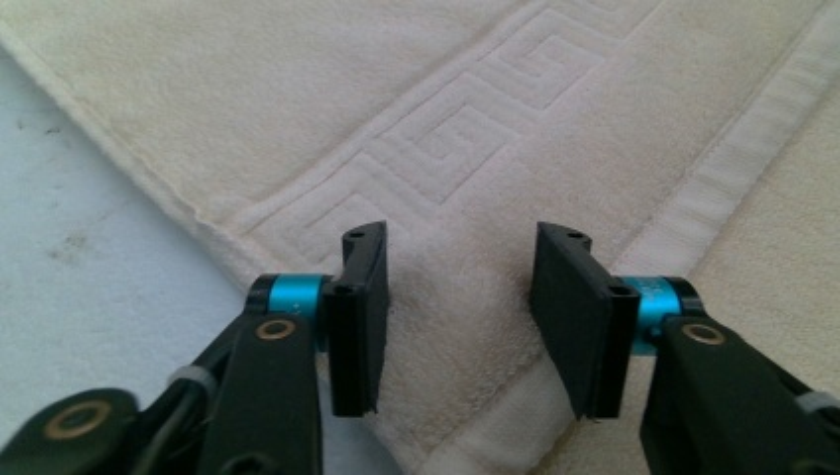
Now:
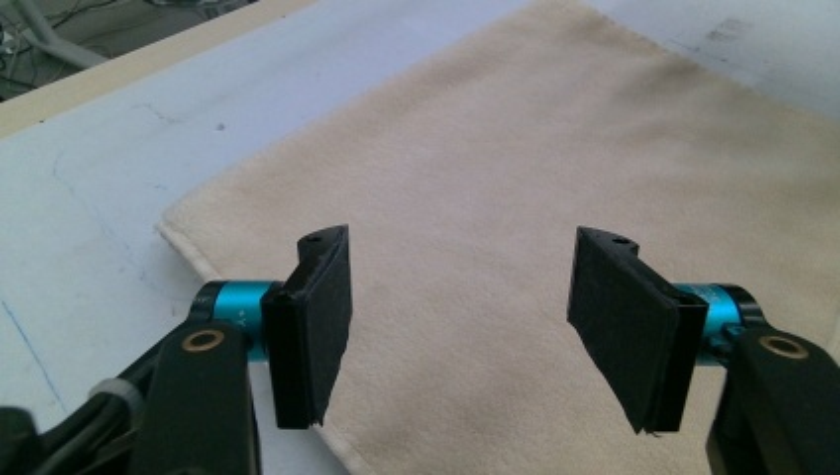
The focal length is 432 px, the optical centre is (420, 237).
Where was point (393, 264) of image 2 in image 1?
[311, 55]
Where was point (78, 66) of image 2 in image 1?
out of view
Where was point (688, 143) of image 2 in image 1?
out of view
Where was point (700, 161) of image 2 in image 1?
out of view
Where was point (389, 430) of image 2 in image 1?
[288, 237]
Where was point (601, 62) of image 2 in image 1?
out of view
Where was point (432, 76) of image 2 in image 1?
out of view
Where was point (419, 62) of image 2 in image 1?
out of view
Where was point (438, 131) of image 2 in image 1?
out of view
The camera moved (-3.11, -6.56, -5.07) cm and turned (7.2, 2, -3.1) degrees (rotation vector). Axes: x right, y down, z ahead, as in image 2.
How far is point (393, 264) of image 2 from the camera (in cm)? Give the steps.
Same point in image 1: (311, 55)
Lens distortion: small
With the camera's turn undone = (311, 55) rotated by (-7.2, -2, 3.1) degrees = (308, 109)
Parallax in y = 109 - 264 = -155 px
Pixels from centre = 109 - 237 = -128 px
Depth = (focal length * move down - pixels from centre * move ahead) / parallax = (432 * (-6.56) - (-128) * (-5.07)) / (-155) = (-2833.92 - 648.96) / (-155) = -3482.88 / (-155) = 22.5 cm
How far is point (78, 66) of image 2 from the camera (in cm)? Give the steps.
Same point in image 1: out of view, so can't triangulate
Estimated depth: about 139.1 cm
